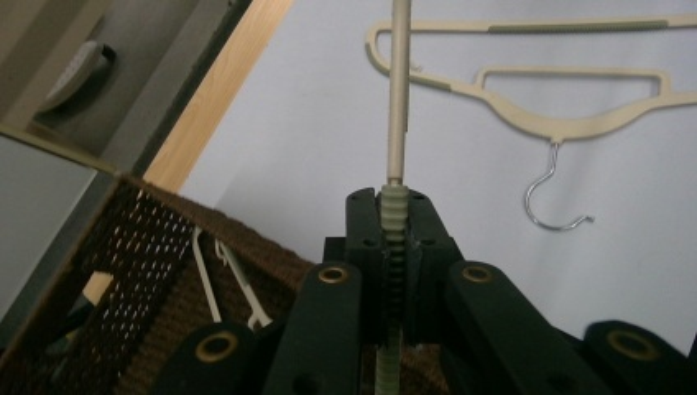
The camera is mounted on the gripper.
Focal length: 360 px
### which is deeper the surface at column 625, row 234 or the ridged bar near column 392, row 216
a: the ridged bar near column 392, row 216
b: the surface at column 625, row 234
b: the surface at column 625, row 234

### which is deeper the surface at column 224, row 37 or the surface at column 32, row 226
a: the surface at column 32, row 226
b: the surface at column 224, row 37
b: the surface at column 224, row 37

### camera to the surface at column 221, row 38 distance pls
a: 1.478 m
b: 0.727 m
c: 0.176 m
d: 0.358 m
a: 1.478 m

### depth from camera for the surface at column 503, row 241
a: 0.305 m
b: 0.560 m
a: 0.305 m

### For this image, determine the depth of the surface at column 349, row 46.
a: 0.625 m
b: 0.424 m
c: 0.288 m
b: 0.424 m

### Report the depth value at the surface at column 51, row 119.
a: 5.149 m
b: 2.375 m
c: 1.613 m
d: 3.497 m
c: 1.613 m

### In the actual world, the surface at column 32, row 226 is how far from the ridged bar near column 392, row 216?
a: 0.724 m
b: 3.245 m
c: 1.533 m
c: 1.533 m

